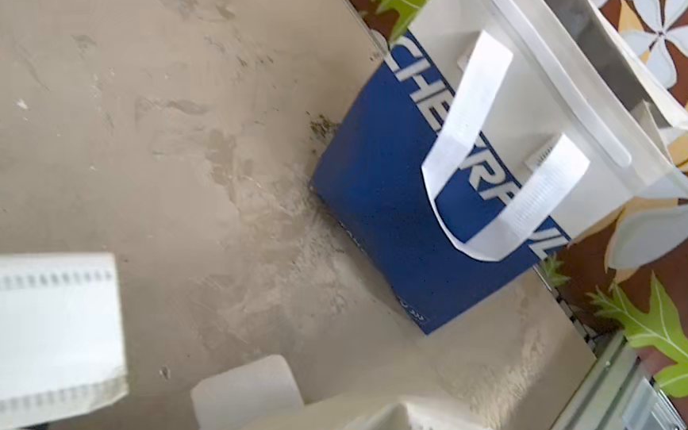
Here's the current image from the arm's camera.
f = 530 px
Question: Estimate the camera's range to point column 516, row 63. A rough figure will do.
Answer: 0.36 m

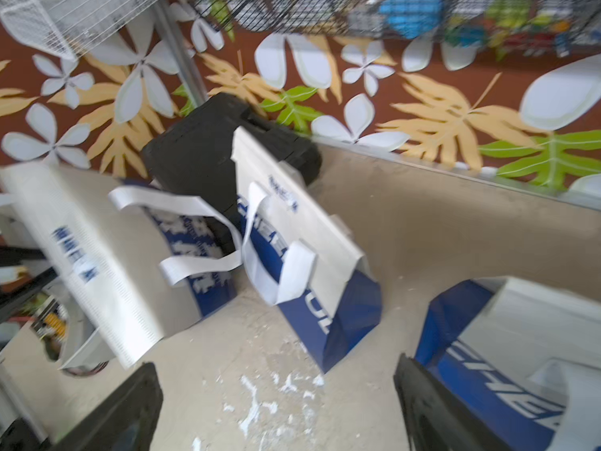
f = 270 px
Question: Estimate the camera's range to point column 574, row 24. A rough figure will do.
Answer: 0.26 m

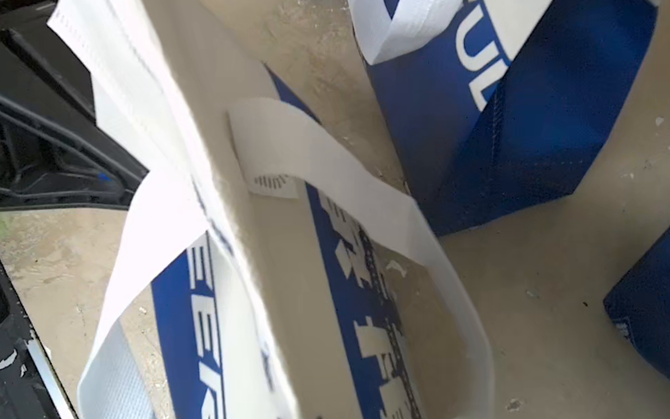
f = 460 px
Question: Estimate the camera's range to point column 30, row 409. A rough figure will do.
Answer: 0.36 m

